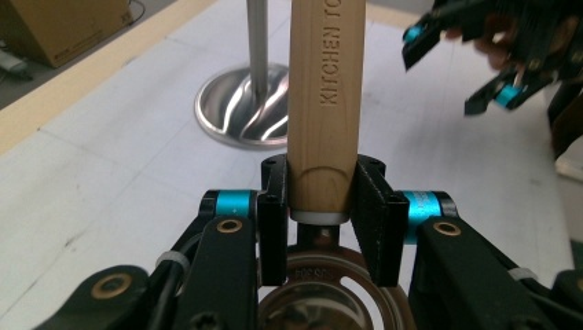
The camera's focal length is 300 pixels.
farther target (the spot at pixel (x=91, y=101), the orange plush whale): no orange plush whale in view
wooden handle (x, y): (x=322, y=103)
